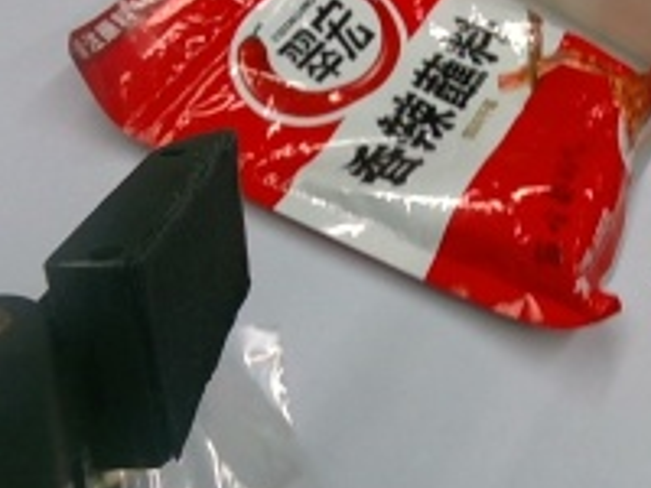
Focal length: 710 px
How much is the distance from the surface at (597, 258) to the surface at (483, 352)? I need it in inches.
My estimate is 2.0 inches.
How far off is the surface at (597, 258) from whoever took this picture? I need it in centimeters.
23.1 centimeters.
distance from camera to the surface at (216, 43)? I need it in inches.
11.2 inches or so.
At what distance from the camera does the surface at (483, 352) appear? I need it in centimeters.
Approximately 23.3 centimeters.
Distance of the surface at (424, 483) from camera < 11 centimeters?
no
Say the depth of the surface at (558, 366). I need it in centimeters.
About 23.0 centimeters from the camera.
